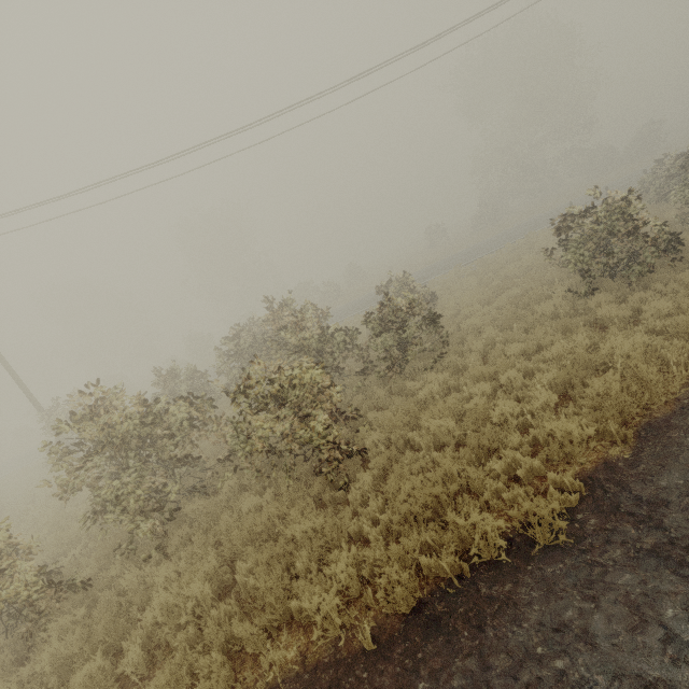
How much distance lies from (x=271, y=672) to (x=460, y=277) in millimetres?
20206

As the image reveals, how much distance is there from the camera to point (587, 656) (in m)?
3.24

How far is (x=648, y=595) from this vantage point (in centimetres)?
346

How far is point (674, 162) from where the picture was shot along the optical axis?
14375 mm

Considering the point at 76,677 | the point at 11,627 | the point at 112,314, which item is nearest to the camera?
the point at 76,677

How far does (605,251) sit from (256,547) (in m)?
10.4

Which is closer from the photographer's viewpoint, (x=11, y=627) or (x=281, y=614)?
(x=281, y=614)

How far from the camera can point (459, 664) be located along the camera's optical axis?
141 inches

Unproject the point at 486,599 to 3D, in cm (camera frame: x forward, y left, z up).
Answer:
(404, -166, -298)

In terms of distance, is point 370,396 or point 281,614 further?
point 370,396

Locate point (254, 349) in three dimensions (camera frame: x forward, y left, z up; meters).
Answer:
(14.50, 3.78, -0.20)

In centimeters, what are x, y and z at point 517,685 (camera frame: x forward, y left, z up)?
(326, -163, -322)

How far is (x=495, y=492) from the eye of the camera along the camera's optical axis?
5.19m

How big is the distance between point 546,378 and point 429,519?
3796 millimetres

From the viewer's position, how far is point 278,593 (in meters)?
4.80

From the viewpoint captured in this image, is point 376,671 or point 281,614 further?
point 281,614

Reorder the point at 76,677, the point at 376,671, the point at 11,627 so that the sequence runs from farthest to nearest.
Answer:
1. the point at 11,627
2. the point at 76,677
3. the point at 376,671

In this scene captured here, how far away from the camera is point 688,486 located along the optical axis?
14.0ft

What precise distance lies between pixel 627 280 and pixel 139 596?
1375 centimetres

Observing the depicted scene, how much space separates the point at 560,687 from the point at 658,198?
20.0 m
